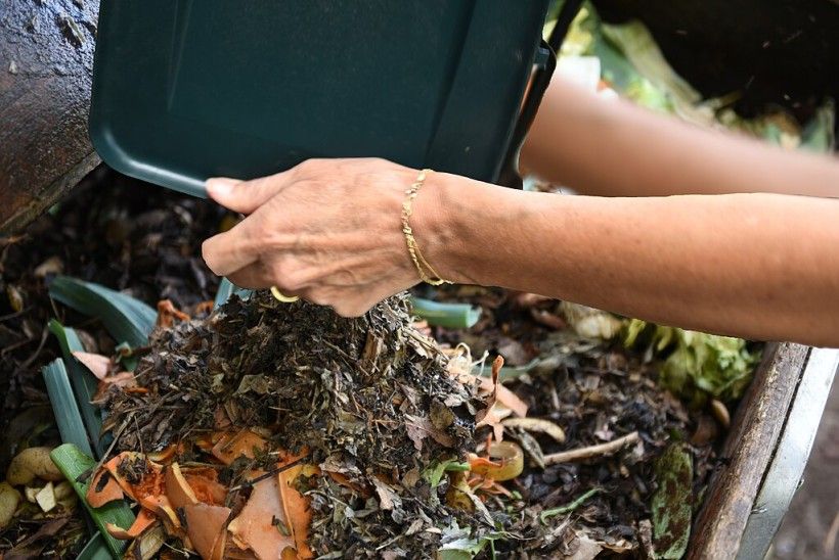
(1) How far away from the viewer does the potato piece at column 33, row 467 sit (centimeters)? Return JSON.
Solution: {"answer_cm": 85.3}
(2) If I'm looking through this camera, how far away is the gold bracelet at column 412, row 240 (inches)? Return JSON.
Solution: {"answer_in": 28.8}
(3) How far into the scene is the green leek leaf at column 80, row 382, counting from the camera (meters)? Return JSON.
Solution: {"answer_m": 0.902}
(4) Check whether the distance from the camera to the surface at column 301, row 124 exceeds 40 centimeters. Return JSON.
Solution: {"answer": true}
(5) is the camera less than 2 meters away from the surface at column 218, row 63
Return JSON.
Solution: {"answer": true}
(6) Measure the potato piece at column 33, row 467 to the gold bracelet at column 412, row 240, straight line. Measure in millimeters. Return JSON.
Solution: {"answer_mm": 324}
